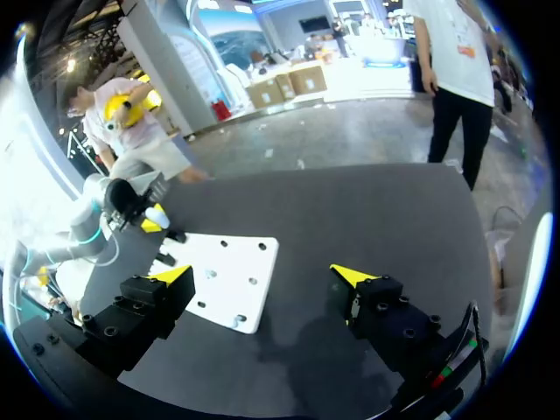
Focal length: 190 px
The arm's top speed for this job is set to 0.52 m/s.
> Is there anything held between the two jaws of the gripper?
No, the jaws are open and nothing is held between them.
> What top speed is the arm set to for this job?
The arm's top speed is set to 0.52 m/s.
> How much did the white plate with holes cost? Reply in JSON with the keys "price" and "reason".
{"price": null, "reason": "The photo can't show what the plate cost."}
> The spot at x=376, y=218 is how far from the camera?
Looks like 261 millimetres.
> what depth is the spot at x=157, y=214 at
325 millimetres.
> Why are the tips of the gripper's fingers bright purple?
The fingertips are yellow, not purple.
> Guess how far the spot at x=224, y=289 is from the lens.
Somewhere near 274 millimetres.
